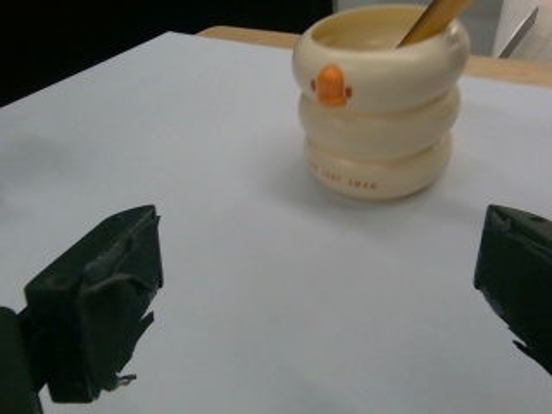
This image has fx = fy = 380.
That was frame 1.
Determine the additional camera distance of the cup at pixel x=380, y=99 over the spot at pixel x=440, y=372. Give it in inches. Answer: 1.1 in
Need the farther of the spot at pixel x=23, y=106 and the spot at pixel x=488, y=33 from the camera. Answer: The spot at pixel x=488, y=33
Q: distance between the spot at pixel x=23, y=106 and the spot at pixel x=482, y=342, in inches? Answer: 21.8 in
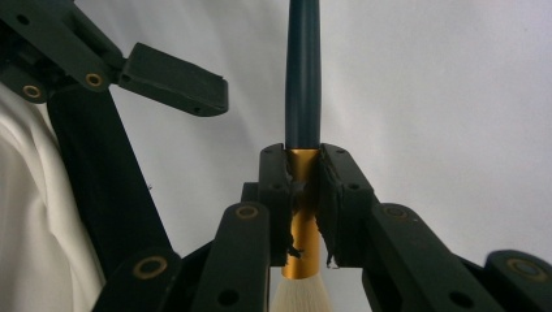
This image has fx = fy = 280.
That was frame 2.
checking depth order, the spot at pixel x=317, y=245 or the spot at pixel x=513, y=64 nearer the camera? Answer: The spot at pixel x=317, y=245
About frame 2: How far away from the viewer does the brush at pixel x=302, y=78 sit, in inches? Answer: 3.2 in
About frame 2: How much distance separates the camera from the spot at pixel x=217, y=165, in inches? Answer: 7.4 in
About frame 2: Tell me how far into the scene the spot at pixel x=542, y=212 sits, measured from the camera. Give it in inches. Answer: 5.7 in
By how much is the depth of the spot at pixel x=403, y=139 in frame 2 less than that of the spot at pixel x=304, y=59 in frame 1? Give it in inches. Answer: 2.1 in
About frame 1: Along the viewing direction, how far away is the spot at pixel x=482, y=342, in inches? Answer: 6.8 in
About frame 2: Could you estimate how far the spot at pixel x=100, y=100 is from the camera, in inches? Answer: 8.3 in
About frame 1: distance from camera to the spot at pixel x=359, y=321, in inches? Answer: 7.5 in
